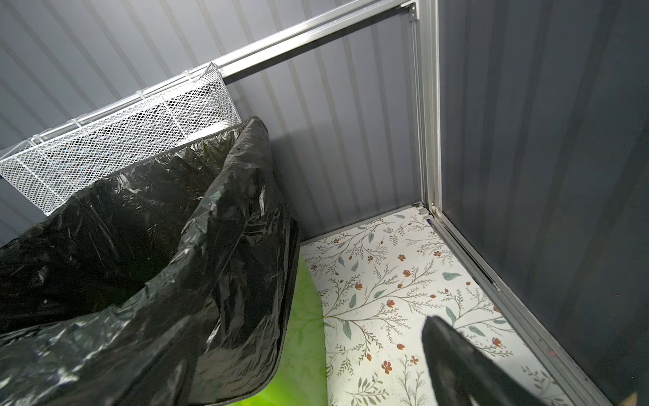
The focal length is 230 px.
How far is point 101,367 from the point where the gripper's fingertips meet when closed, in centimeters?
9.6

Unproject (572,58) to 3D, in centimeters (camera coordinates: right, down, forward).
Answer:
(25.5, -12.8, 22.3)

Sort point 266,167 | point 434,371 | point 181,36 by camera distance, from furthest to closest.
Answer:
point 181,36 → point 266,167 → point 434,371

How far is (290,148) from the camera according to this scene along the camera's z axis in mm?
539

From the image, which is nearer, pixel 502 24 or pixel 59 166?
pixel 502 24

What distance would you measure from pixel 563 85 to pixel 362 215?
0.472 m

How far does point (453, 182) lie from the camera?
0.523 metres

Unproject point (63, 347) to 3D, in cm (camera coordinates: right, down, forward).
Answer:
(-11.4, 6.4, 10.4)

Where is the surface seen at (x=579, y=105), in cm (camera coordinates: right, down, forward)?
(27.0, -8.7, 23.0)

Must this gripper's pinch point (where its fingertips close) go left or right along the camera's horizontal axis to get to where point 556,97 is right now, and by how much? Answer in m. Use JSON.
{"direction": "right", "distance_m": 0.267}

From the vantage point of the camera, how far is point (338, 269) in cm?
55.4

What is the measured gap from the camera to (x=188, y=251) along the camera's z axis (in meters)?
0.127

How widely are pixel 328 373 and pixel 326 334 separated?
2.46 inches

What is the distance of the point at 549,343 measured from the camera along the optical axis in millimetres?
368

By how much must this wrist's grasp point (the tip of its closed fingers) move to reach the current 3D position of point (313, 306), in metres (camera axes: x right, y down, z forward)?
(0.002, 0.143, 0.342)

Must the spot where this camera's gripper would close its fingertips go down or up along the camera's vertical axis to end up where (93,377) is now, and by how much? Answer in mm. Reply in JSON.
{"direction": "down", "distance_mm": 24}

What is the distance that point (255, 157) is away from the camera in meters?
0.221

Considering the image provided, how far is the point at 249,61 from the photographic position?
0.423 metres

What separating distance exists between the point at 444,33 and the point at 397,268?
0.431m

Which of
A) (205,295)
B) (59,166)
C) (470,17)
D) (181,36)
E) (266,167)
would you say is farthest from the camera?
(59,166)

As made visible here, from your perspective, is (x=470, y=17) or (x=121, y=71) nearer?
(x=470, y=17)

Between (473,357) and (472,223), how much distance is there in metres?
0.526

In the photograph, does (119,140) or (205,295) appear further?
(119,140)

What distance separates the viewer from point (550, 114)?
0.261 meters

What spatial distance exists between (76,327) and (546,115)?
0.443m

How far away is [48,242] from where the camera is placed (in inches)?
11.11

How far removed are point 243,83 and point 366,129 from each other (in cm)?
28.1
